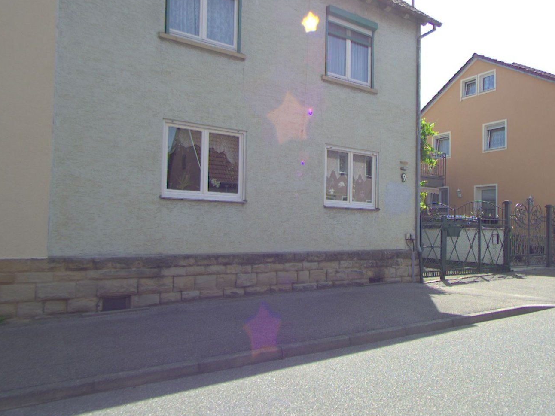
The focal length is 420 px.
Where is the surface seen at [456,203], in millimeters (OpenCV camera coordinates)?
(8081, -208, 18795)

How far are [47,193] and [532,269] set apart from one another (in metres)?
13.1

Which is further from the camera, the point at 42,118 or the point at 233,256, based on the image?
the point at 233,256

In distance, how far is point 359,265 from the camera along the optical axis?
31.4ft

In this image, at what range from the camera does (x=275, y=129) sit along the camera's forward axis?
8533mm

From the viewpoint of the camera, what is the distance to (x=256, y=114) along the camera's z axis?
836 cm

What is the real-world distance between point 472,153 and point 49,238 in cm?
1697

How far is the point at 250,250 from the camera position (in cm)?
817

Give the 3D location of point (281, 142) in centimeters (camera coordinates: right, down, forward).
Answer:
(8, -128, 860)

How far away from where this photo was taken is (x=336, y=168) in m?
9.80

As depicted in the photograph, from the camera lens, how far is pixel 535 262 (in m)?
14.4

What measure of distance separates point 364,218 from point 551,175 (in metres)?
9.96

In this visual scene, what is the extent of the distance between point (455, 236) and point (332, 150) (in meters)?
6.83

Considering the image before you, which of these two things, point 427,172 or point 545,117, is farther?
point 427,172

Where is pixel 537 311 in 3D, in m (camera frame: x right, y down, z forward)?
(4.61, 1.75, 7.30)

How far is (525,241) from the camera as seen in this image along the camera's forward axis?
16.0 m

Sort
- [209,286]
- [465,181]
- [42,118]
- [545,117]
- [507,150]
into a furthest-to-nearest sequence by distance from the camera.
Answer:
[465,181] → [507,150] → [545,117] → [209,286] → [42,118]

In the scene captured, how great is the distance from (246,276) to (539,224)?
1299cm

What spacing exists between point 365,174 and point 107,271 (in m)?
7.61

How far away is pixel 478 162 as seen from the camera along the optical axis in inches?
704

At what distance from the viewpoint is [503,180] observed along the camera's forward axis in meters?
17.0

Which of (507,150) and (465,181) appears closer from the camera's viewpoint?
(507,150)

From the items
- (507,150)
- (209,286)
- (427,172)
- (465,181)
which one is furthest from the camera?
(427,172)
